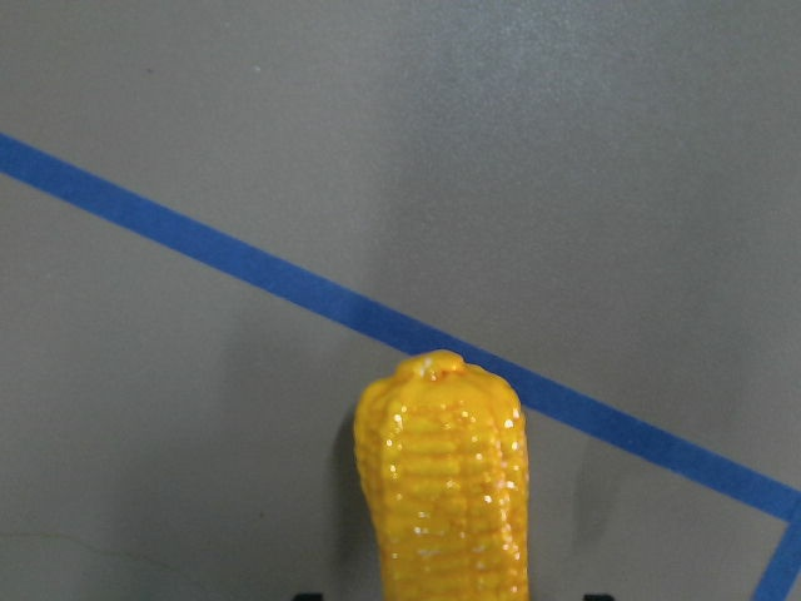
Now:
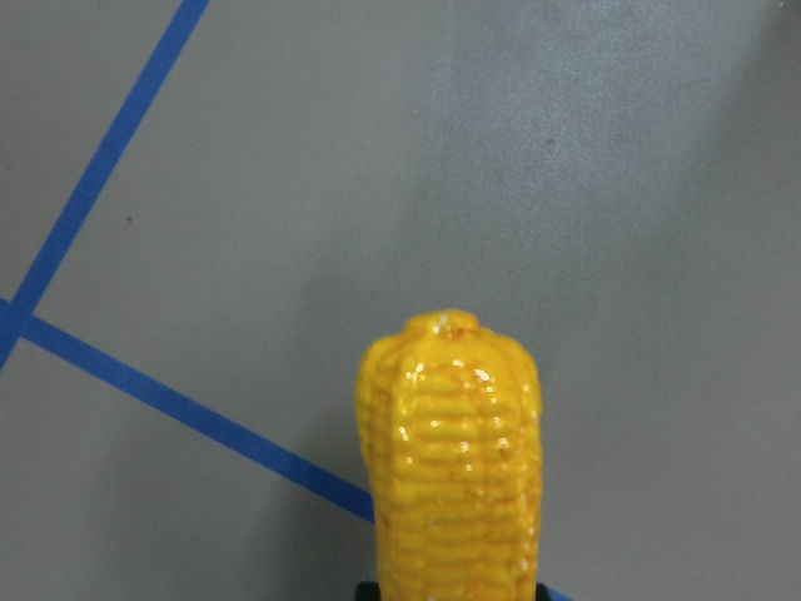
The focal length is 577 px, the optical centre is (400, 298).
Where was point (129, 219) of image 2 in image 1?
out of view
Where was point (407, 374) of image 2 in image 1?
moved
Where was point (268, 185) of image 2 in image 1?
out of view
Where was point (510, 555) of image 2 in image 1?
moved
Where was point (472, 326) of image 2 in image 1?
moved
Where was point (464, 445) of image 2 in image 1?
moved
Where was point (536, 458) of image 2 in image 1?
moved
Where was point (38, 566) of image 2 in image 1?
out of view
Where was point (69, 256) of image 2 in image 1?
out of view
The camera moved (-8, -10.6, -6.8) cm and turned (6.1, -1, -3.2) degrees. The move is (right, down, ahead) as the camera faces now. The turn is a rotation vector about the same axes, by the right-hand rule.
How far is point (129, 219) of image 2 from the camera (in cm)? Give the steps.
In image 1: out of view, so can't triangulate
Depth by eye ≈ 23.2 cm
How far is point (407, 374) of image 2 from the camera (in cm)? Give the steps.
In image 1: it moved, so can't triangulate
Depth by eye ≈ 12.4 cm
